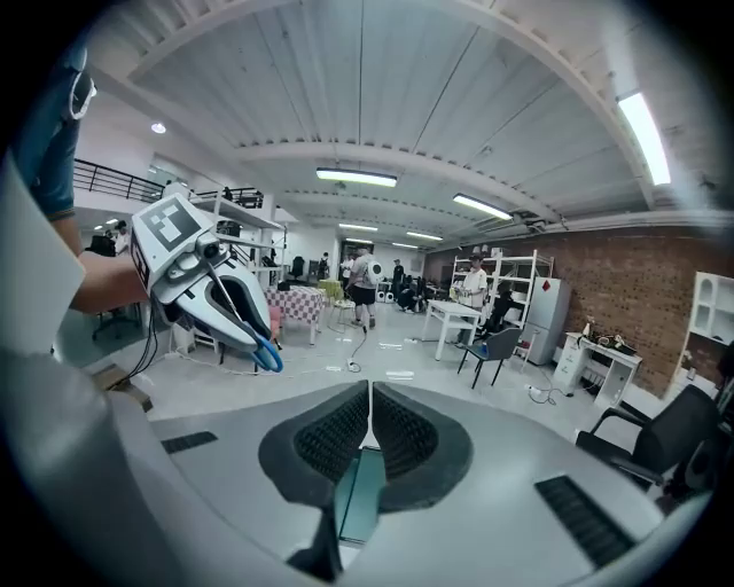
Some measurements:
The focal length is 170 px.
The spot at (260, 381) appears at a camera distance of 7.6 ft.
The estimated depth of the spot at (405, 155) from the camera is 10.2 ft.
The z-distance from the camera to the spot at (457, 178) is 10.6 ft.
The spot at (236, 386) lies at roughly 6.7 ft from the camera.
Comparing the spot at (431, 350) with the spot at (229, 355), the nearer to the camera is the spot at (229, 355).
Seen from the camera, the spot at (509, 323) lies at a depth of 15.8 ft.
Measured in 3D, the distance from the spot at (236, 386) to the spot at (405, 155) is 17.3 ft.
